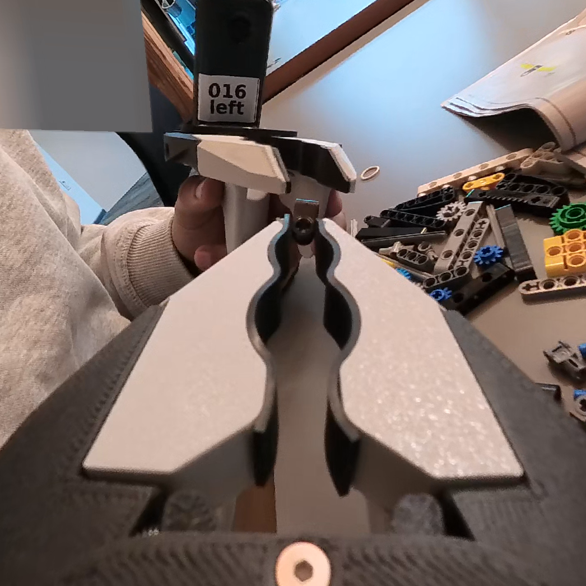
### quick q: the spot at pixel (236, 360) farther from cam than the spot at pixel (85, 175)? Answer yes or no.
No

### Tell me the distance from the camera to the spot at pixel (583, 347).
16.0 centimetres

### Report the depth value at the spot at pixel (394, 467).
6.8 centimetres

### Can you see whether the spot at pixel (304, 431) or the spot at pixel (172, 308) is farther from the camera?
The spot at pixel (304, 431)

### How far is the spot at pixel (218, 364) to the spot at pixel (583, 347)?
14.1 centimetres

### The spot at pixel (218, 364) — depth?
8.3 centimetres

### Now find how far the spot at pixel (304, 431) is from the spot at pixel (85, 175).
442.1 centimetres

